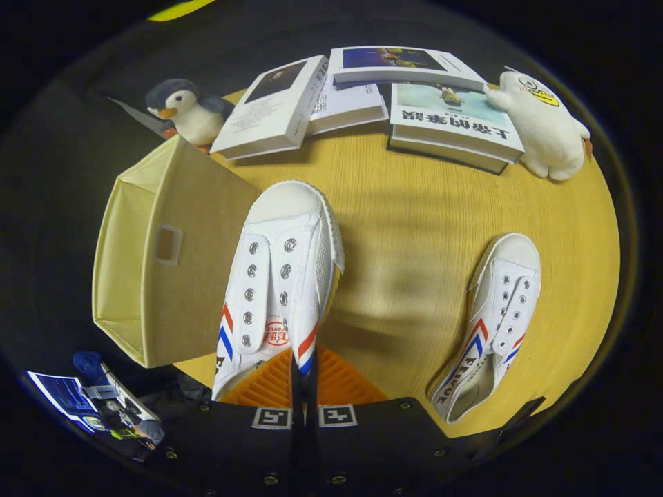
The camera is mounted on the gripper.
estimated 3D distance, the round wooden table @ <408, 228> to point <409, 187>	0.065 meters
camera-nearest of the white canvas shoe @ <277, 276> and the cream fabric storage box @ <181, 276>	the white canvas shoe
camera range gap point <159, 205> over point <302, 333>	0.047 meters
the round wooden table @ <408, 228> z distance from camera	0.269 meters
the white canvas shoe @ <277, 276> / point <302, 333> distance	0.042 meters
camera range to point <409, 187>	0.280 meters
